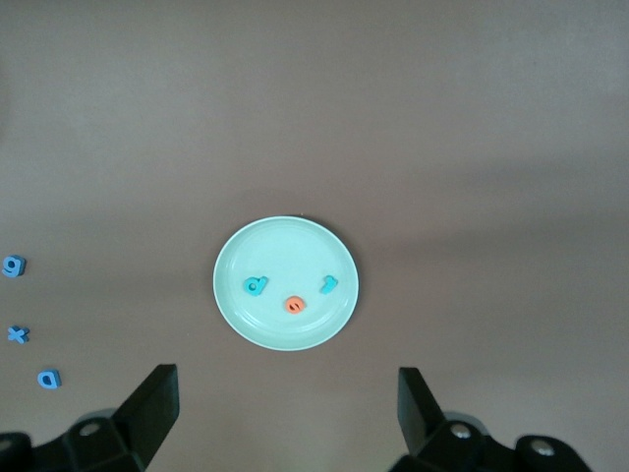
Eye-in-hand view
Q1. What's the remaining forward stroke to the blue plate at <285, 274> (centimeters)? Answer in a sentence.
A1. Ignoring sideways offset, the blue plate at <285, 274> is ahead of the fingertips along the approach axis by 36.1 centimeters.

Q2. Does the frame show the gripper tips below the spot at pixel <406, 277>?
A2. Yes.

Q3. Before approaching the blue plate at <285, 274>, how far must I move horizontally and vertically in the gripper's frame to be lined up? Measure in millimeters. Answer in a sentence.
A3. It's 29 millimeters left and 34 millimeters down in the gripper's frame.

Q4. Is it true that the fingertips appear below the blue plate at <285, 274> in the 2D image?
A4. Yes.

